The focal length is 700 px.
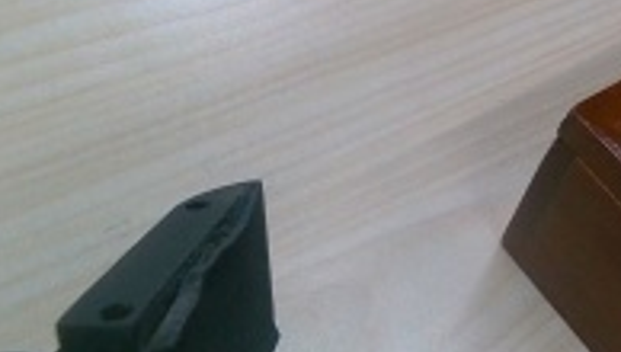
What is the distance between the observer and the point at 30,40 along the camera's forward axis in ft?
0.748

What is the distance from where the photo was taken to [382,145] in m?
0.212

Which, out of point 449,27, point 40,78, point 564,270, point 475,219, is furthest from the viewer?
point 449,27

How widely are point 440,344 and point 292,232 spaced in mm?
50

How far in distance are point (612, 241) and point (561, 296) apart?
0.101 feet

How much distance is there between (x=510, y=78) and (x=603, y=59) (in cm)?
3.9

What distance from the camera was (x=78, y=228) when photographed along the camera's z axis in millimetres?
193

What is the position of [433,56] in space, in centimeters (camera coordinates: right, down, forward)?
(4.2, -4.1, 23.3)

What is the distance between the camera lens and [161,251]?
0.085 meters

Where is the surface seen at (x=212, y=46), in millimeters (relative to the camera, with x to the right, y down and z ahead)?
(-30, -41, 230)

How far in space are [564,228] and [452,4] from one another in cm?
11.4

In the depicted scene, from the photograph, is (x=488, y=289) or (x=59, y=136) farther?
(x=59, y=136)

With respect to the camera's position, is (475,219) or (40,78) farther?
(40,78)

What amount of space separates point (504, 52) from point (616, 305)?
0.109 meters

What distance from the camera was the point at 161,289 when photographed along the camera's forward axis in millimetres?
77

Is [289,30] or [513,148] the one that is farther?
[289,30]

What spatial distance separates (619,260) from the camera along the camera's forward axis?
151mm

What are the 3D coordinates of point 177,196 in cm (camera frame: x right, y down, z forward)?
(-3.5, 0.6, 19.9)

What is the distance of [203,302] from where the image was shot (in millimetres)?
81

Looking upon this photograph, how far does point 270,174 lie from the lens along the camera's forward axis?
0.204 m

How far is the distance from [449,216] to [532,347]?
44 millimetres

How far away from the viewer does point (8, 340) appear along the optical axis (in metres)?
0.176

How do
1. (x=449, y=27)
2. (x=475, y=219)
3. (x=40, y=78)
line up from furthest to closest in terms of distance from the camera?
(x=449, y=27)
(x=40, y=78)
(x=475, y=219)
